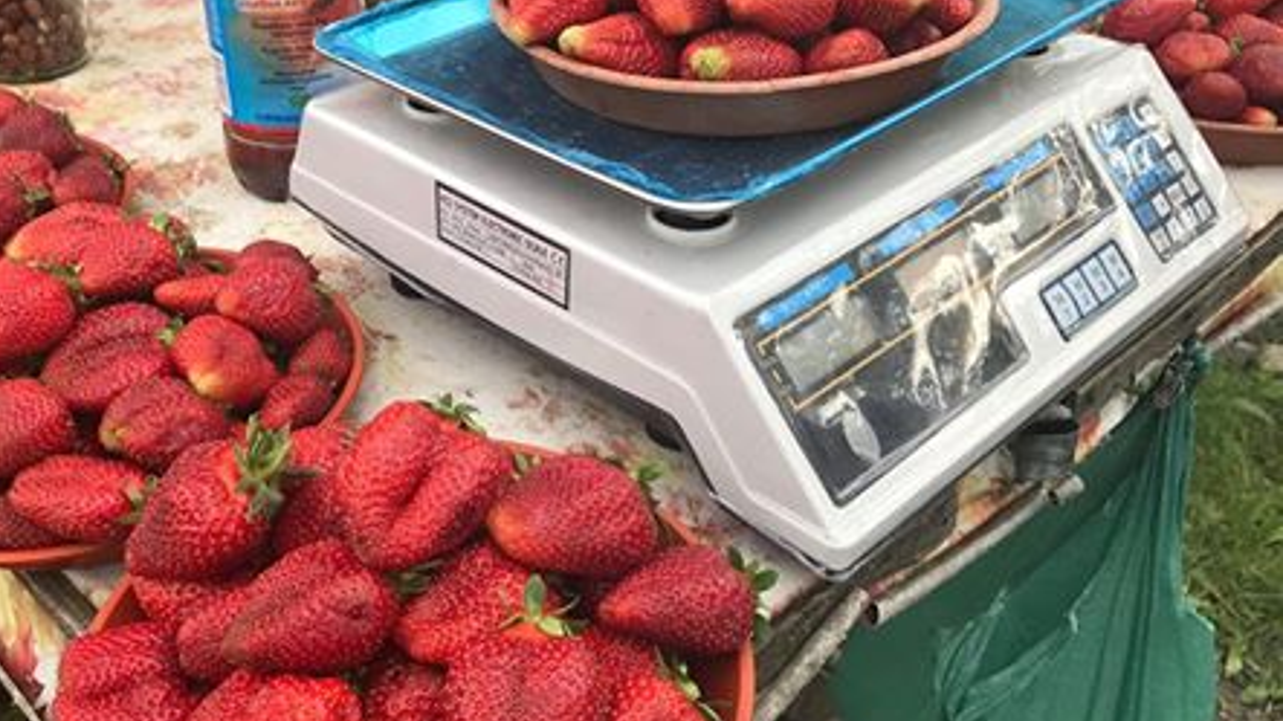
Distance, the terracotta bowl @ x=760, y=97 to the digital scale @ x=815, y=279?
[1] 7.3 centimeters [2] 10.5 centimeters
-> [1]
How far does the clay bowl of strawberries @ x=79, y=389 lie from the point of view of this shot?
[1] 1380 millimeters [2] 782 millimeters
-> [2]
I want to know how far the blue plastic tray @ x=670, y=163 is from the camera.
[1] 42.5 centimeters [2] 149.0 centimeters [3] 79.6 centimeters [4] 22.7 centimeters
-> [3]
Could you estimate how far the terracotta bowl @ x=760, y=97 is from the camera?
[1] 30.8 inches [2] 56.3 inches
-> [1]
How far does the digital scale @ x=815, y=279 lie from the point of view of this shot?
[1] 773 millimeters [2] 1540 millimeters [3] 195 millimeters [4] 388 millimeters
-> [1]
